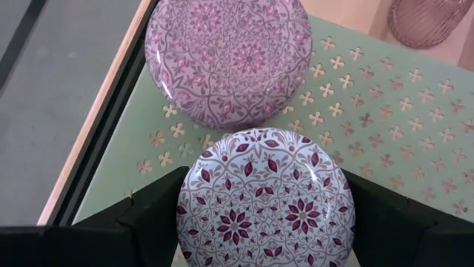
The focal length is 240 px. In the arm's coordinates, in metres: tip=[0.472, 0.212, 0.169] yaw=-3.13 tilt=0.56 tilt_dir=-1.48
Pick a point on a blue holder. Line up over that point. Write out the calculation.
Blue holder: pixel (266, 196)
Where the gripper would land: (261, 178)
Offset right in the image: about 0.001 m
Offset up in the image: about -0.007 m
Image right, in the arm's axes = (cos(yaw), sin(yaw)) = (cos(-3.13), sin(-3.13)) = (-1.000, -0.012)
Image up, in the arm's axes = (-sin(yaw), cos(yaw)) = (0.012, -1.000)
Move = offset right * image right + offset up * image up = 0.001 * (-1.000, -0.012) + (-0.007) * (0.012, -1.000) = (-0.001, 0.007) m
Target = tip + move = (0.472, 0.212) + (-0.001, 0.007) = (0.471, 0.219) m
Distance to move = sqrt((-0.001)^2 + 0.007^2) = 0.007 m
Lined up to begin with (within 0.02 m)? 0.007 < 0.02, so yes
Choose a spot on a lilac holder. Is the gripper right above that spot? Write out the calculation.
Lilac holder: pixel (229, 59)
Where the gripper would land: (261, 178)
Offset right in the image: about -0.011 m
Offset up in the image: about 0.038 m
Image right, in the arm's axes = (cos(yaw), sin(yaw)) = (cos(-3.13), sin(-3.13)) = (-1.000, -0.012)
Image up, in the arm's axes = (-sin(yaw), cos(yaw)) = (0.012, -1.000)
Move = offset right * image right + offset up * image up = -0.011 * (-1.000, -0.012) + 0.038 * (0.012, -1.000) = (0.011, -0.038) m
Target = tip + move = (0.472, 0.212) + (0.011, -0.038) = (0.483, 0.174) m
Distance to move = sqrt(0.011^2 + (-0.038)^2) = 0.040 m
Lined up (within 0.02 m)? 0.040 >= 0.02, so no
